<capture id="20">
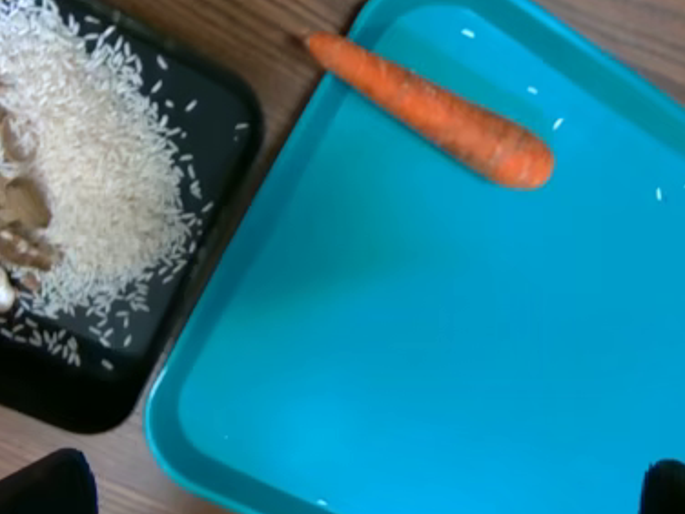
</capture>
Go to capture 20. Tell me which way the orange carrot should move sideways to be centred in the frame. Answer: Left.
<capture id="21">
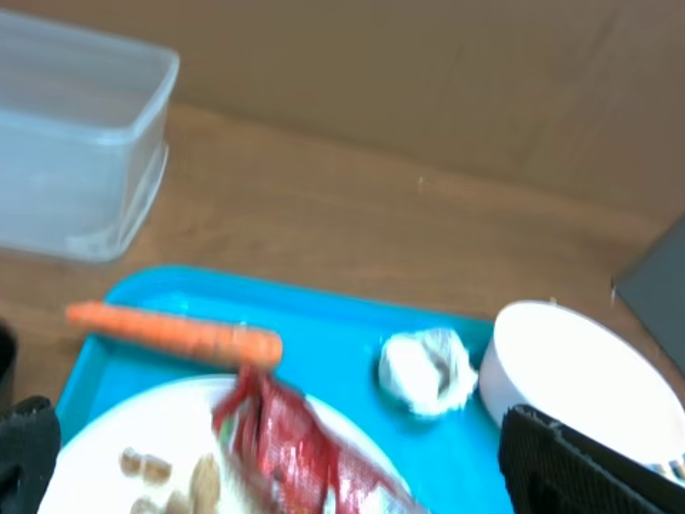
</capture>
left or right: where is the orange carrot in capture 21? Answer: Left.
